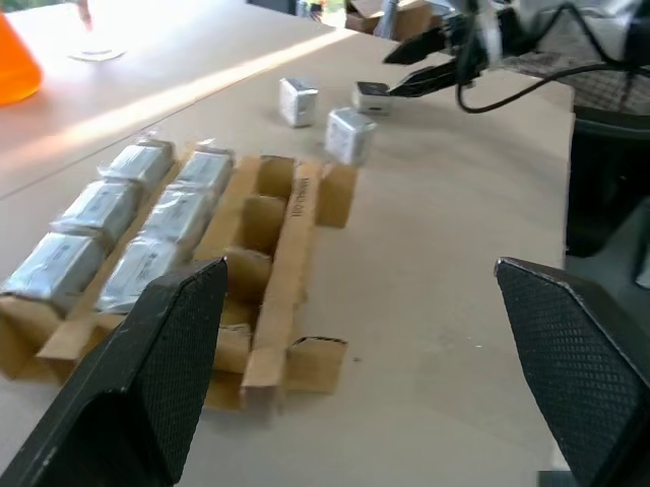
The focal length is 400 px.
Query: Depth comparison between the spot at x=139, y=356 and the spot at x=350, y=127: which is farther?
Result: the spot at x=350, y=127
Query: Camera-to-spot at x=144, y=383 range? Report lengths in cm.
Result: 5.9 cm
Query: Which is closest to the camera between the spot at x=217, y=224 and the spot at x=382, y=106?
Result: the spot at x=217, y=224
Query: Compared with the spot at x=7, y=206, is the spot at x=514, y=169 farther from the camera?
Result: yes
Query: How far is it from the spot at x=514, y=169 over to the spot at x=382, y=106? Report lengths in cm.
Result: 15.4 cm
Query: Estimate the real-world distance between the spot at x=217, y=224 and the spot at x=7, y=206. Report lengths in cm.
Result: 16.0 cm
